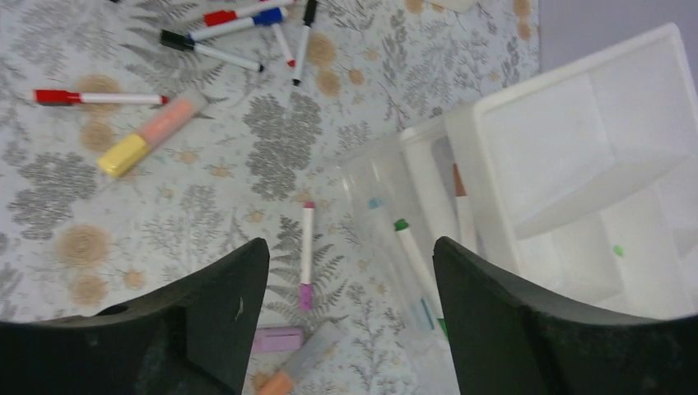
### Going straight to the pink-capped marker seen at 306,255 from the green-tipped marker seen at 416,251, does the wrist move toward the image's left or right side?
left

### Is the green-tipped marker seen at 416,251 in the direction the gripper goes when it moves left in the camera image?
no

